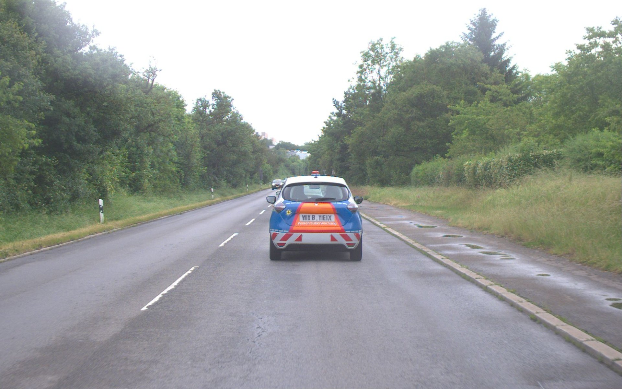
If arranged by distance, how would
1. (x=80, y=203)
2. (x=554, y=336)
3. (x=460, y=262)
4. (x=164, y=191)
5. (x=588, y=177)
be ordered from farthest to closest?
(x=164, y=191) → (x=80, y=203) → (x=588, y=177) → (x=460, y=262) → (x=554, y=336)

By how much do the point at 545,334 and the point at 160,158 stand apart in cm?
6502

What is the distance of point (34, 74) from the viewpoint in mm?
37706

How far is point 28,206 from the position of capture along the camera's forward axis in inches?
1623

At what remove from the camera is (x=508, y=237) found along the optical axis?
24.9 m

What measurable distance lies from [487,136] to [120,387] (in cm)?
6204

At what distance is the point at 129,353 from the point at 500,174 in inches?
1632

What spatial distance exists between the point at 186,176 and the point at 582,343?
6821 cm

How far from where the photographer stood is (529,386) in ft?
27.3

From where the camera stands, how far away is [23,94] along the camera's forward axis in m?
32.2

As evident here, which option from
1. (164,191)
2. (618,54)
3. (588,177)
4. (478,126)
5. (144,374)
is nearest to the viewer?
(144,374)

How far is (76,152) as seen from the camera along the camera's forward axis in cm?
4425

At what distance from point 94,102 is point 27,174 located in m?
5.38

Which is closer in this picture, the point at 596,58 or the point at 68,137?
the point at 68,137

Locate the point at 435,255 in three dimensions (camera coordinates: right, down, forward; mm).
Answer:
(2492, 1263, 21771)

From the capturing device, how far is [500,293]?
47.6ft

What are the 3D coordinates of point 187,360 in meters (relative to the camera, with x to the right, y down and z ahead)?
(-1.02, 1.42, 9.31)

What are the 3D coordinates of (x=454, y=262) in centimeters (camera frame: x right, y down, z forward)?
(257, 126, 1963)

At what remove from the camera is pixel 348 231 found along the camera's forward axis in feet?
62.9

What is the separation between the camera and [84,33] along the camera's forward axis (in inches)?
1774

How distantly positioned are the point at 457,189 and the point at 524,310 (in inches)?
1791

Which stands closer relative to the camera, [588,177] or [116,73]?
[588,177]

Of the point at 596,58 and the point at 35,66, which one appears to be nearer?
the point at 35,66
